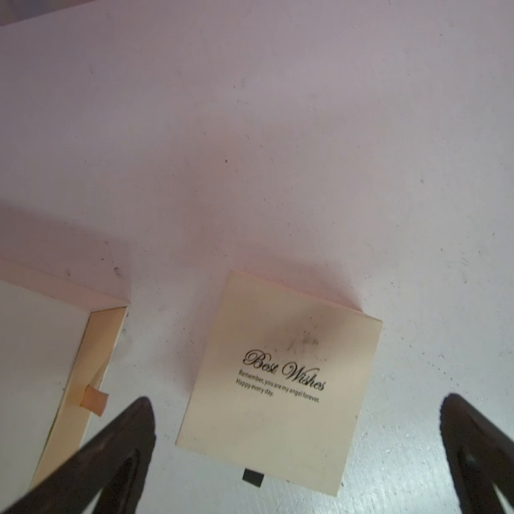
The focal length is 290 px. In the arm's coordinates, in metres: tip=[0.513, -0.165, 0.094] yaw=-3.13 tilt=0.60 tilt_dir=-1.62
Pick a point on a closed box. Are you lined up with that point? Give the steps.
Closed box: pixel (277, 382)
Going straight down, the gripper lands at: (290, 379)
Gap right in the image ≈ -0.006 m
Gap up in the image ≈ -0.001 m
Image right, in the arm's axes = (cos(yaw), sin(yaw)) = (cos(-3.13), sin(-3.13)) = (-1.000, -0.012)
Image up, in the arm's axes = (-sin(yaw), cos(yaw)) = (0.012, -1.000)
Move = gap right × image right + gap up × image up = -0.006 × (-1.000, -0.012) + (-0.001) × (0.012, -1.000) = (0.006, 0.001) m
Goal = tip + move = (0.513, -0.165) + (0.006, 0.001) = (0.519, -0.164) m
Distance to move = √(0.006² + 0.001²) = 0.006 m
Lined up (within 0.02 m)? 0.006 < 0.02, so yes
